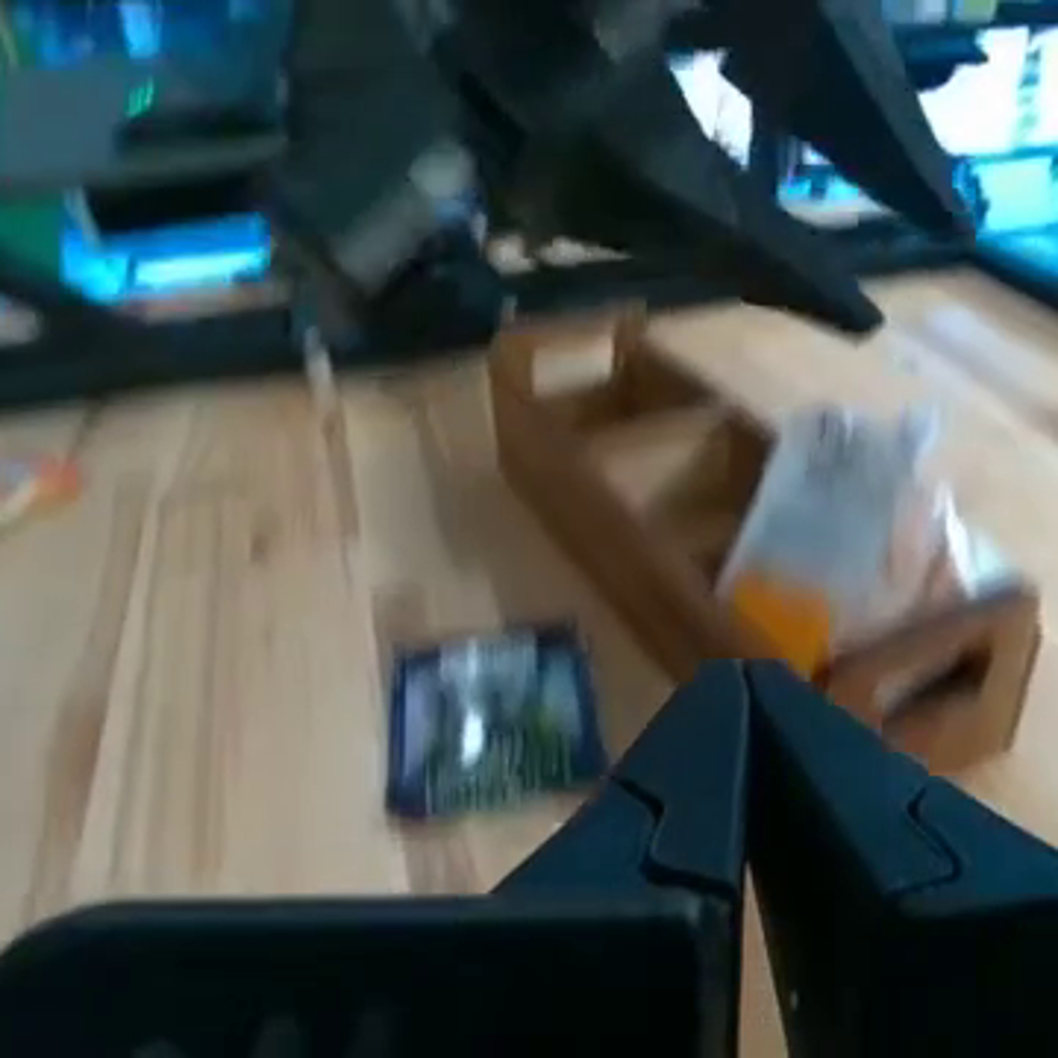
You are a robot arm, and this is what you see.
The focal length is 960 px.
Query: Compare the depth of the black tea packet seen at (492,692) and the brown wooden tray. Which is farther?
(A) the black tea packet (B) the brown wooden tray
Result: (B) the brown wooden tray
